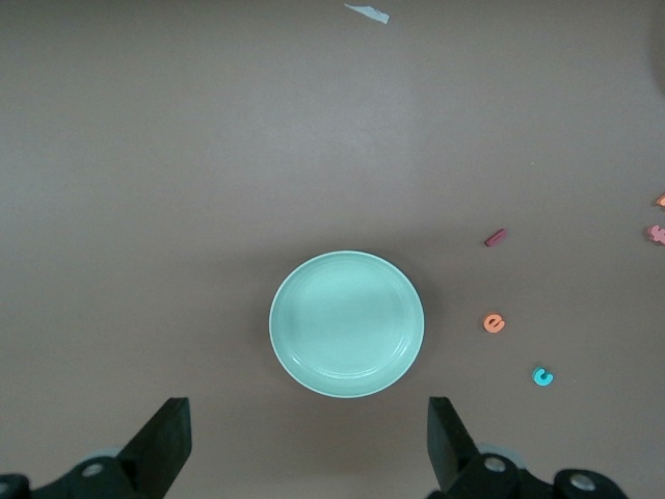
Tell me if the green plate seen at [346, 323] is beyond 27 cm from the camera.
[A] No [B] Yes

B

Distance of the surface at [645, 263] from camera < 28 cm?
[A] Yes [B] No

B

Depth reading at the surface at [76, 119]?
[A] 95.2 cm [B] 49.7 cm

B

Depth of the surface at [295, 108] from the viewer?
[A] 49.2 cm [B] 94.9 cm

A

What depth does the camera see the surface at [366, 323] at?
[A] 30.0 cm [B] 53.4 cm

B

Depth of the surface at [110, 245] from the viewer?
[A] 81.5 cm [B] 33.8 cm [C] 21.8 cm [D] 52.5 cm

D

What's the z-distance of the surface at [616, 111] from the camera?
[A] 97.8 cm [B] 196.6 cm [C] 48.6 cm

C

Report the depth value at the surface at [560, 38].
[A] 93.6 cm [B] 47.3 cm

B

